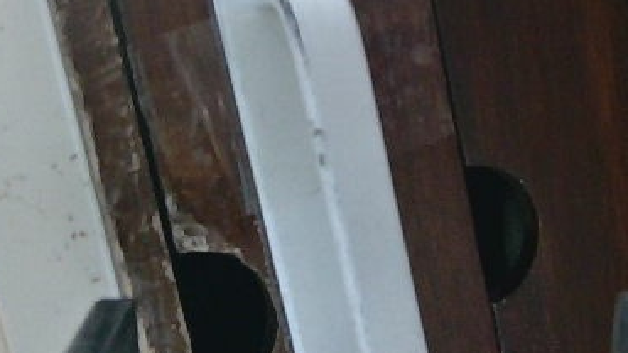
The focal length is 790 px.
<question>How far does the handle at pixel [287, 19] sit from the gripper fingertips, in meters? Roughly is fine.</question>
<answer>0.06 meters</answer>
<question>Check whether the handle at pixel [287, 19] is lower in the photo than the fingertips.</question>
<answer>no</answer>
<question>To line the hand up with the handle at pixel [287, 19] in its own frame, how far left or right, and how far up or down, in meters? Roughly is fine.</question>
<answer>left: 0.02 meters; up: 0.05 meters</answer>
